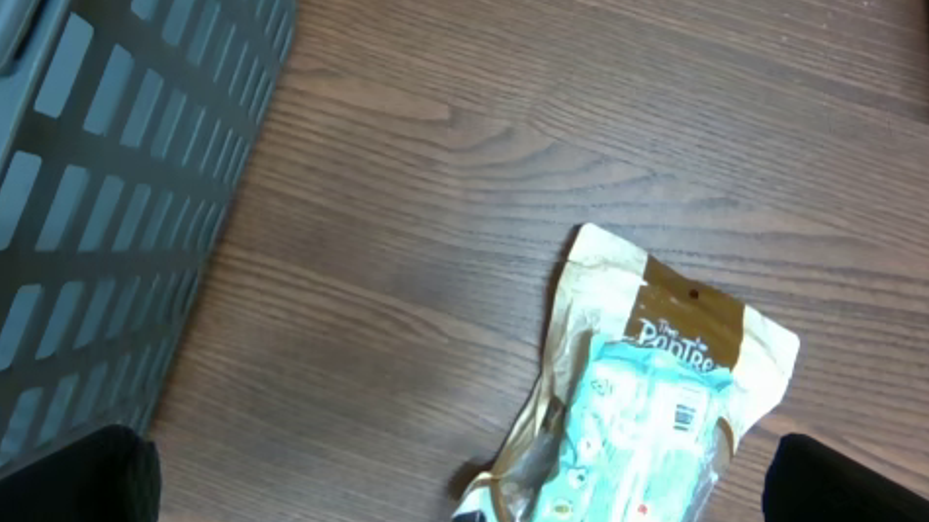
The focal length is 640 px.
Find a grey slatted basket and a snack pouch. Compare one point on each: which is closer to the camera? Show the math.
Grey slatted basket: pixel (32, 173), depth ≈ 16.8 cm
Snack pouch: pixel (667, 358), depth ≈ 34.8 cm
Compare the depths: 16.8 < 34.8
Answer: grey slatted basket
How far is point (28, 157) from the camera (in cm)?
16.8
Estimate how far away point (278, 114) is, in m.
0.396
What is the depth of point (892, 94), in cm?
39.9
